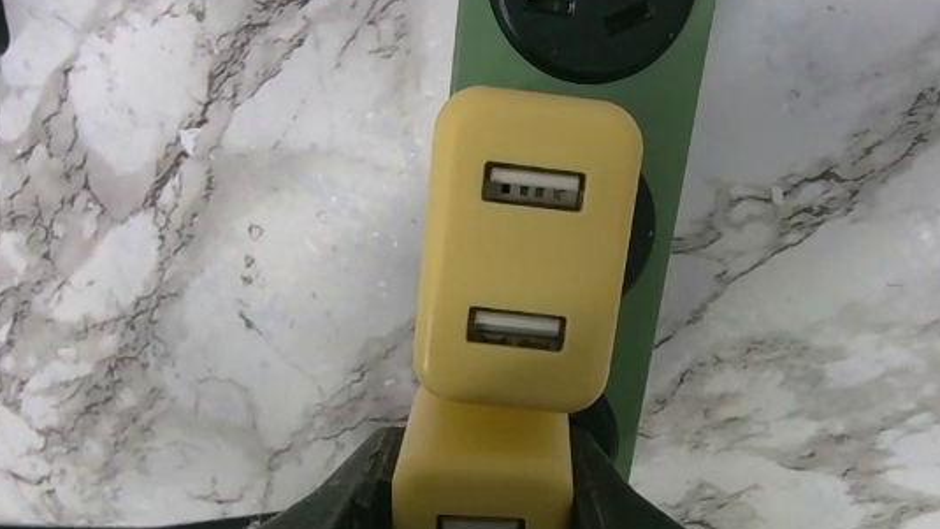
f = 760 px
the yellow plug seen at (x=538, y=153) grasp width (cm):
3.0
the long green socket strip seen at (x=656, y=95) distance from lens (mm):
132
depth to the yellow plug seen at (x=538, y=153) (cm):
11.1
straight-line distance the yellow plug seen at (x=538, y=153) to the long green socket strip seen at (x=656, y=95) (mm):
33
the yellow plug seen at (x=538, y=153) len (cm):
4.7
